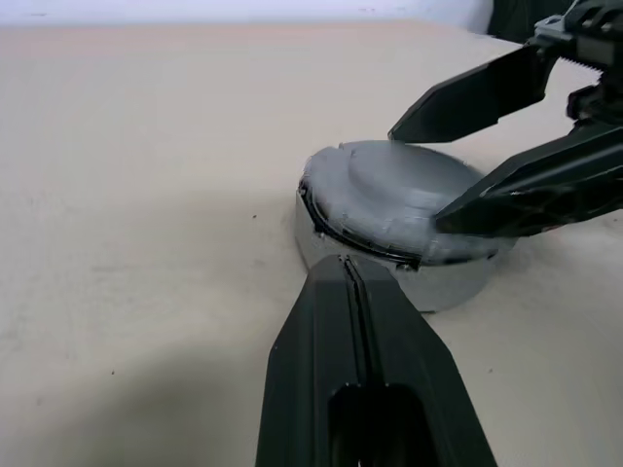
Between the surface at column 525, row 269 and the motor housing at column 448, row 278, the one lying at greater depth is the surface at column 525, row 269.
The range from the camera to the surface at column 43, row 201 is 188 millimeters.
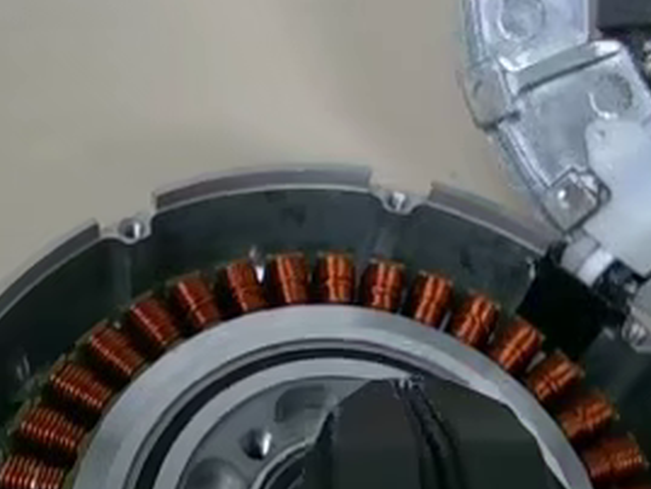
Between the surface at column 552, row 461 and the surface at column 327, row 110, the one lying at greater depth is the surface at column 327, row 110.
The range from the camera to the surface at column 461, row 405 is 82 millimeters.
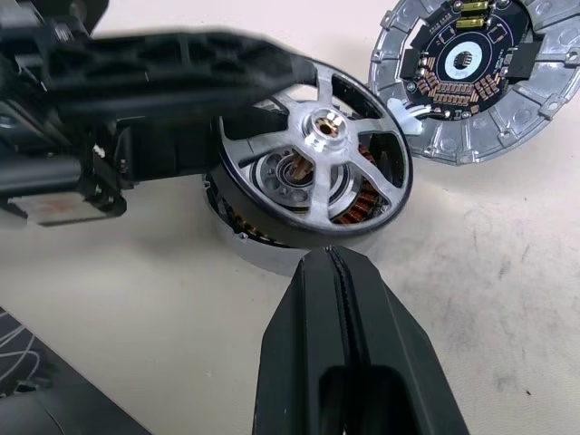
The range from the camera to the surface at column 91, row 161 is 99 millimeters.
